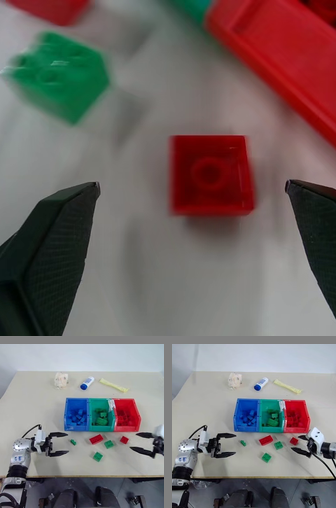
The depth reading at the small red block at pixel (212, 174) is 0.119 m.
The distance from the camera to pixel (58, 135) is 0.136 m.
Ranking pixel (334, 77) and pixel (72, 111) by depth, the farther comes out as pixel (72, 111).
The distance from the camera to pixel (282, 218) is 0.113 m.
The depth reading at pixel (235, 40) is 0.113 m.
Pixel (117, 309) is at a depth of 0.104 m.
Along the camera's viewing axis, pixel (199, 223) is 0.114 m out.
